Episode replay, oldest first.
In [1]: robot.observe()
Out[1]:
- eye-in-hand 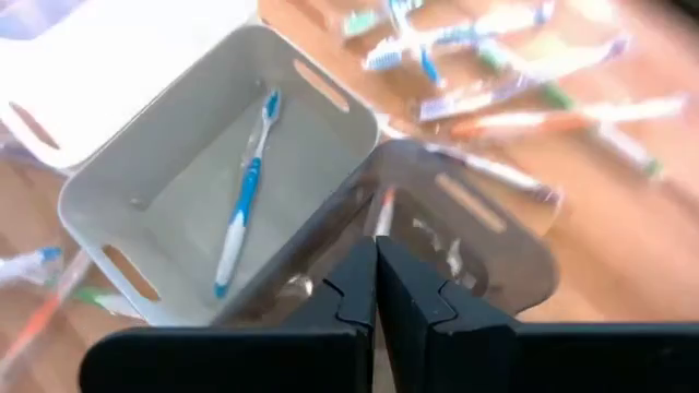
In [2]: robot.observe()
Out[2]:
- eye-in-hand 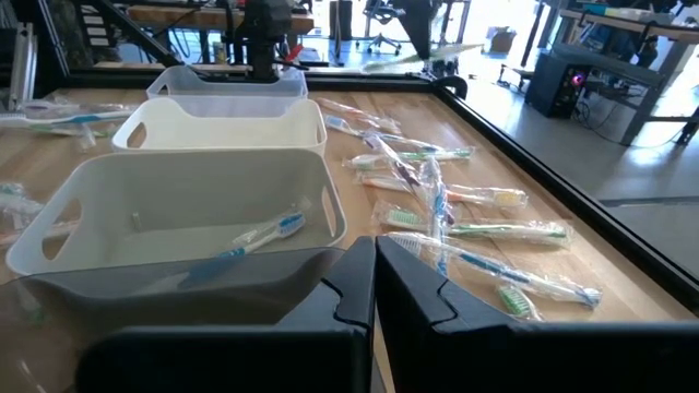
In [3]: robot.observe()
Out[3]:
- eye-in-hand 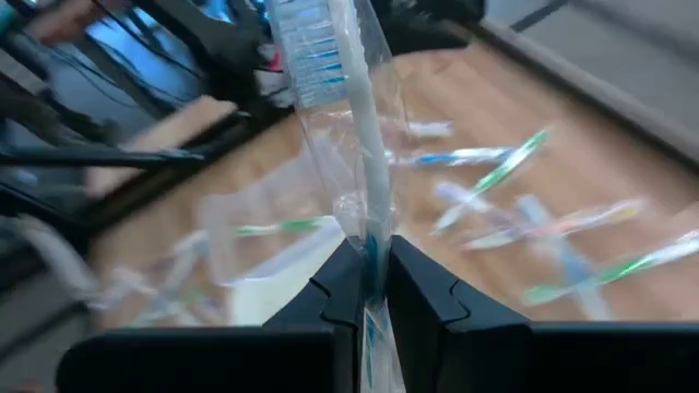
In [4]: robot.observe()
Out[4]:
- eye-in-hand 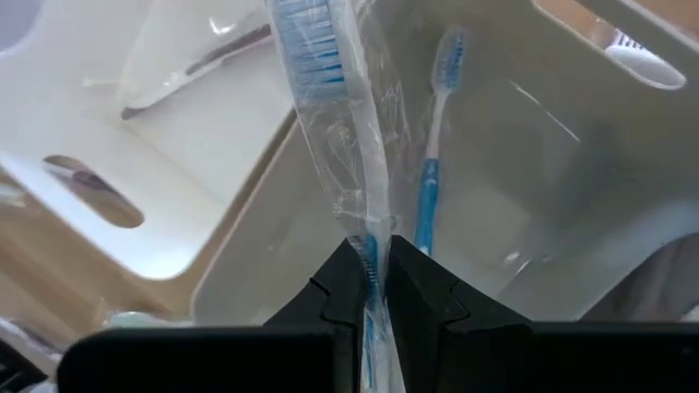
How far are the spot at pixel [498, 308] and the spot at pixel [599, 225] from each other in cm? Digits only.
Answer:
15.1
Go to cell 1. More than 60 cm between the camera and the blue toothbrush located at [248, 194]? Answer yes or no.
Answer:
no
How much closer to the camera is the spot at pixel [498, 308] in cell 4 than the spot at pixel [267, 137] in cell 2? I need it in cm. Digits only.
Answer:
38.6
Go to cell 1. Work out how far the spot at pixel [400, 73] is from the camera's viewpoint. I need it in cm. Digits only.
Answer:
33.3
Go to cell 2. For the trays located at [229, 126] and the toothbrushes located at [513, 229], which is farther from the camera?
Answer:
trays
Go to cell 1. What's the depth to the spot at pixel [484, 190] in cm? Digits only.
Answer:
30.4
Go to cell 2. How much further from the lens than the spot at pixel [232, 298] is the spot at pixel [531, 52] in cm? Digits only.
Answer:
355.9
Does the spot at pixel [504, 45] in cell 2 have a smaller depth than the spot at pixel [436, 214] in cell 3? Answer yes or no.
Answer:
no
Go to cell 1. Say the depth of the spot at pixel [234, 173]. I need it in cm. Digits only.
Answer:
31.7
